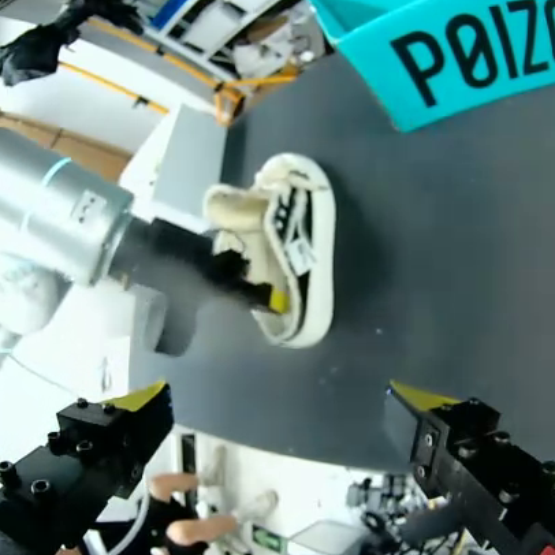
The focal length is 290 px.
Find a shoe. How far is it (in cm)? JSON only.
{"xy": [280, 222], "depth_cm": 29.8}
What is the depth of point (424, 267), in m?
0.261
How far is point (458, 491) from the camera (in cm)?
4.6
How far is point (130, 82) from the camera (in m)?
1.569
